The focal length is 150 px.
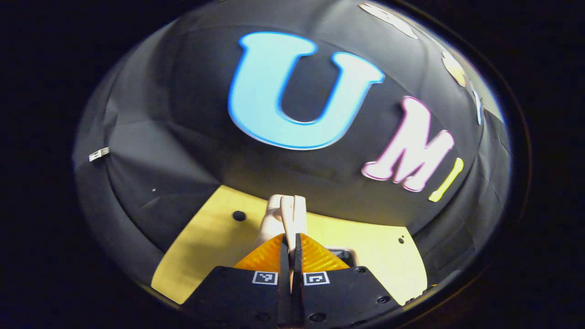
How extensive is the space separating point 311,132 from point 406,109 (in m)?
0.282

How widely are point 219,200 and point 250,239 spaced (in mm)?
229

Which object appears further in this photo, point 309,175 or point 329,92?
point 309,175

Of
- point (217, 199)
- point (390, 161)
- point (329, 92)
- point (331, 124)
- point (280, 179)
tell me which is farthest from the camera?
point (217, 199)

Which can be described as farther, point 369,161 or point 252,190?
point 252,190

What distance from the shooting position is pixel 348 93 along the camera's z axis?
0.903 feet

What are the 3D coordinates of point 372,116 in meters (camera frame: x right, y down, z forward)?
(0.187, -0.143, 0.307)

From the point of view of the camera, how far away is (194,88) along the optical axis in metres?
0.259

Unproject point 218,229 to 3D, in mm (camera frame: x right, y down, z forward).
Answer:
(-267, 240, 420)

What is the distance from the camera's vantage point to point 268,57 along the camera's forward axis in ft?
0.734

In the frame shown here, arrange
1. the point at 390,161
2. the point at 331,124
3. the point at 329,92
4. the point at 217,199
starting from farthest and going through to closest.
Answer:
the point at 217,199 > the point at 390,161 > the point at 331,124 > the point at 329,92

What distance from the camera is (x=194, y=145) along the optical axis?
39.7cm

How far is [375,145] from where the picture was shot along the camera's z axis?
0.355 m

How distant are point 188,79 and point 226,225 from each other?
0.540m

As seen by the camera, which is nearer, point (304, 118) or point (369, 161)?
point (304, 118)

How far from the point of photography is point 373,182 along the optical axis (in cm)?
44.1

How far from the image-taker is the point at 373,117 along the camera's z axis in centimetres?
30.9

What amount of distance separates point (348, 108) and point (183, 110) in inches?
17.42

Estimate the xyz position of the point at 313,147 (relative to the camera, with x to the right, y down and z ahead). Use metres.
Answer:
(0.044, -0.057, 0.359)

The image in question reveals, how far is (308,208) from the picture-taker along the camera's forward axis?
1.951 ft

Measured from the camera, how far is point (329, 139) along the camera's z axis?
0.346 metres

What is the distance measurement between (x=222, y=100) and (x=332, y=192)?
1.495ft

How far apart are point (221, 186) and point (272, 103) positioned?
1.667 feet
